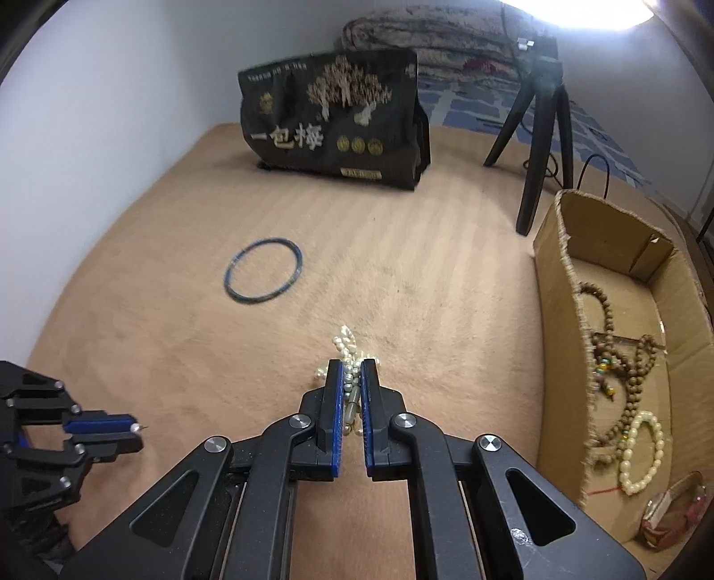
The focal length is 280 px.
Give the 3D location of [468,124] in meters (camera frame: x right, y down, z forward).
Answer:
(0.223, -0.328, 0.413)

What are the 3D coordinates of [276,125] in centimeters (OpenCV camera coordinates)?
(-9.2, -20.9, 28.0)

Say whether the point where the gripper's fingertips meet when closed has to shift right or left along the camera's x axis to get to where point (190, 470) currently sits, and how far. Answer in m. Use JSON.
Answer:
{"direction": "left", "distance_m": 0.043}

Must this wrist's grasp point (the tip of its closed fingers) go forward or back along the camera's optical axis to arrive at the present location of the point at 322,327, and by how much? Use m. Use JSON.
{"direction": "forward", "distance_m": 0.056}

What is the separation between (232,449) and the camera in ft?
0.216

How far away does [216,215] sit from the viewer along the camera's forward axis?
28.8 cm

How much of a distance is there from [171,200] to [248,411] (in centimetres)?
35.7

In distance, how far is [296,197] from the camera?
282 mm

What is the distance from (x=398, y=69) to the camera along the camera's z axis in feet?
0.594

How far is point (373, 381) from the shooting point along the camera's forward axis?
101 millimetres

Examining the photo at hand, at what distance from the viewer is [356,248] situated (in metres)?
0.225

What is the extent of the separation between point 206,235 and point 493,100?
782 millimetres

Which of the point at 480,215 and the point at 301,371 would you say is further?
the point at 480,215

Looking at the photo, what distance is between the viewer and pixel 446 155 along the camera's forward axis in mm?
311

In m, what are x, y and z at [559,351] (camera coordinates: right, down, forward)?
(0.115, 0.031, 0.117)

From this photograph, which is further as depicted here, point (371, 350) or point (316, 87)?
point (316, 87)

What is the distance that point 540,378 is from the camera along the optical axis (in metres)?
0.140

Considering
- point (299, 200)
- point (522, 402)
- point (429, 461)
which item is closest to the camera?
point (429, 461)

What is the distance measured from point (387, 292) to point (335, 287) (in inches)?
1.51

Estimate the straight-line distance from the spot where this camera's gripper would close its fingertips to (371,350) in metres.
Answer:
0.042

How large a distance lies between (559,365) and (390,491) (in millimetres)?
115

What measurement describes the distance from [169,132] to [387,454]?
630 millimetres

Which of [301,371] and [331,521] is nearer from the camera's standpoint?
[331,521]

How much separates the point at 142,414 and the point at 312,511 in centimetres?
15.2

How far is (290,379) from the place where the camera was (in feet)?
0.540

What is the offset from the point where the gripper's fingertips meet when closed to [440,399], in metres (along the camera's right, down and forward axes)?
(0.050, 0.023, 0.017)

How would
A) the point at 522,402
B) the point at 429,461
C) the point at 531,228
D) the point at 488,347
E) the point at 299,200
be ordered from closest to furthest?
the point at 429,461, the point at 522,402, the point at 488,347, the point at 531,228, the point at 299,200
